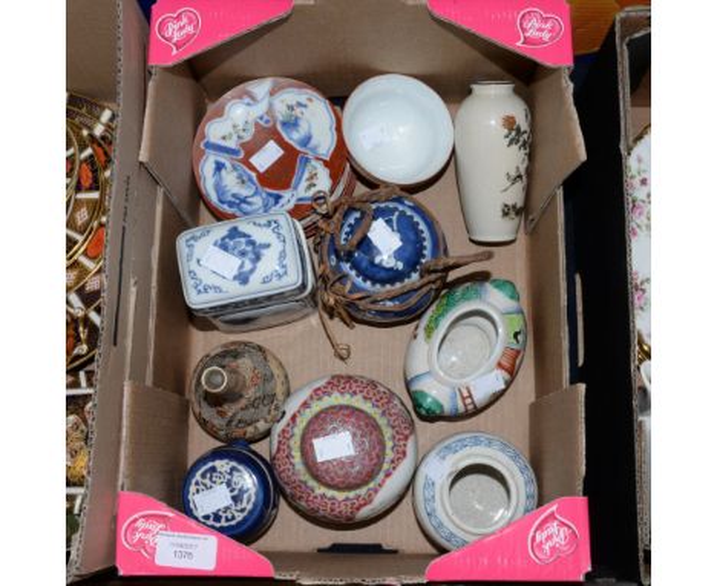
Prompt: Say the depth of the small cloisonné lidded jar at pixel (343, 448).
Response: 980 mm

Prompt: Say the depth of the small blue and white lidded jar at pixel (247, 272).
Response: 991 mm

Prompt: Say the depth of the floral rimmed plate at pixel (641, 229).
Response: 1062 mm

Prompt: Say the depth of the cream vase with floral decoration at pixel (492, 160).
Response: 1034 mm

Prompt: Say the depth of pixel (284, 460).
Response: 1003 mm

